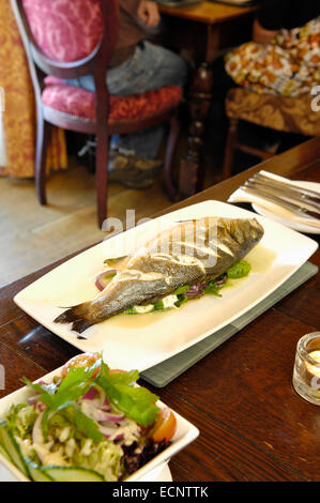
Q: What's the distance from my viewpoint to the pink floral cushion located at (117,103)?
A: 3.0 m
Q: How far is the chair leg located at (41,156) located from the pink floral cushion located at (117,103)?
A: 0.5 m
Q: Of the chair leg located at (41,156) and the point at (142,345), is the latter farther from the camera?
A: no
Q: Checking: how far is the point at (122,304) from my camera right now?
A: 1.5 m
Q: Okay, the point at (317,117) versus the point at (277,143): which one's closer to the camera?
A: the point at (317,117)
